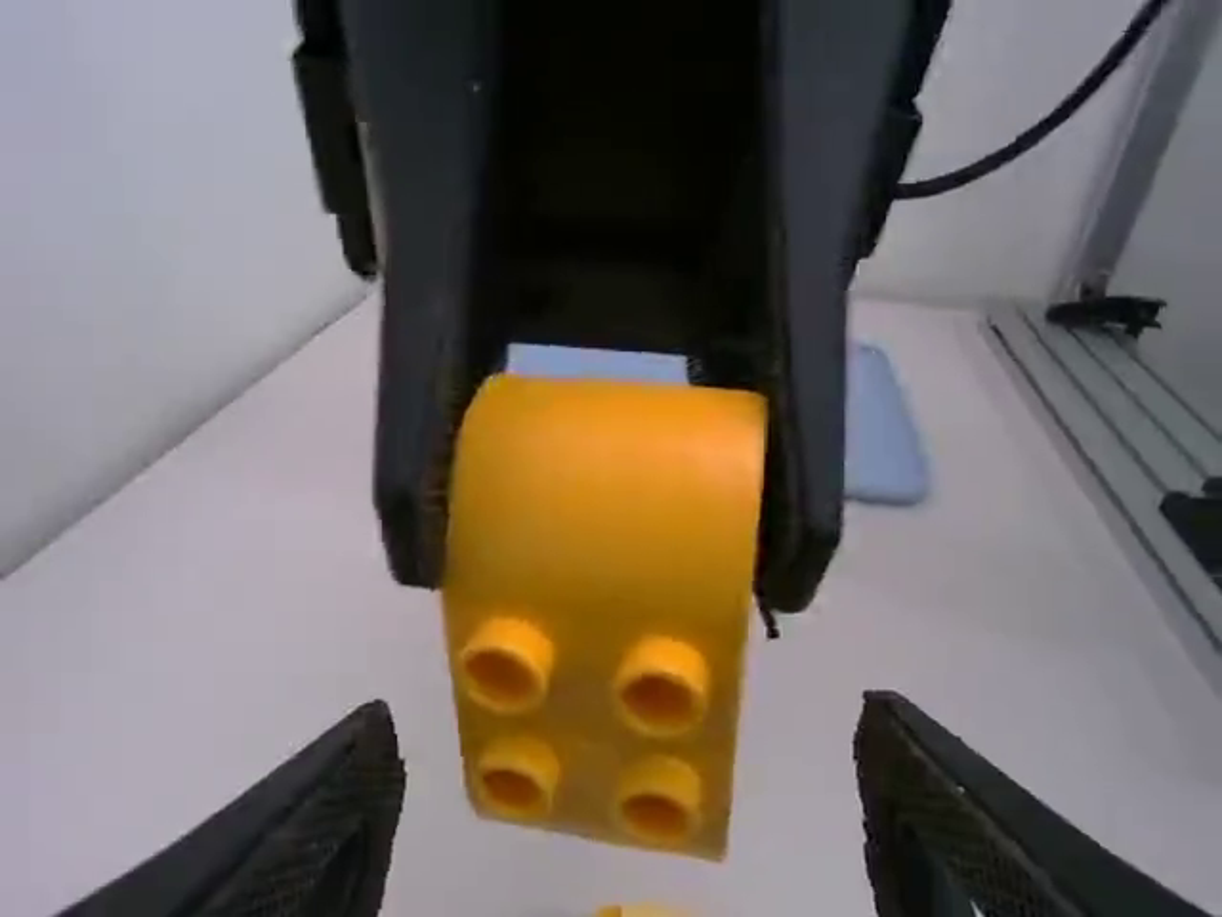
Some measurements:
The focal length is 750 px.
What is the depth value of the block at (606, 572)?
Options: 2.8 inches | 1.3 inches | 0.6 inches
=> 2.8 inches
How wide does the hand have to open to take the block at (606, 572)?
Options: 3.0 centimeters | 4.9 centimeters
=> 3.0 centimeters
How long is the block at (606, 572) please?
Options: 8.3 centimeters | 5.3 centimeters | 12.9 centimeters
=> 5.3 centimeters
